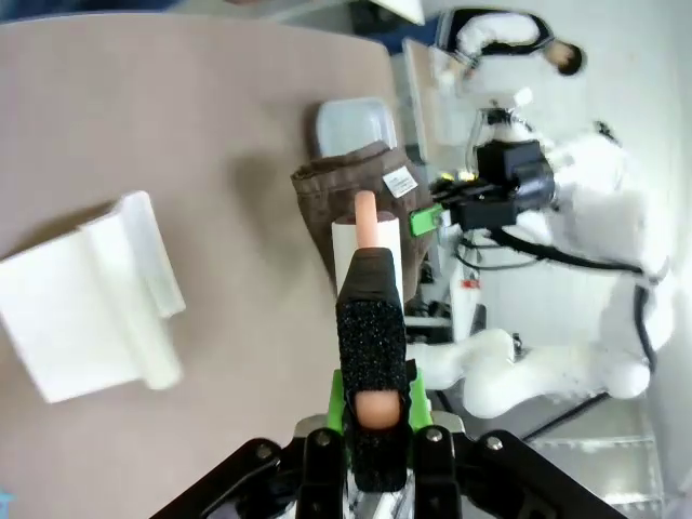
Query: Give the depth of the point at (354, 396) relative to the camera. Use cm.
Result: 10.2 cm.
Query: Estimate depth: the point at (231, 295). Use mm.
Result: 394 mm.
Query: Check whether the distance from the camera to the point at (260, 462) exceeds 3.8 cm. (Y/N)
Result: Y.
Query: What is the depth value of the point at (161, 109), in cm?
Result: 30.3 cm.
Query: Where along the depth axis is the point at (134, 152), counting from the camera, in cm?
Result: 28.2 cm.
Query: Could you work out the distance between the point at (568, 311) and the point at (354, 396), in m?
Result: 3.837 m.
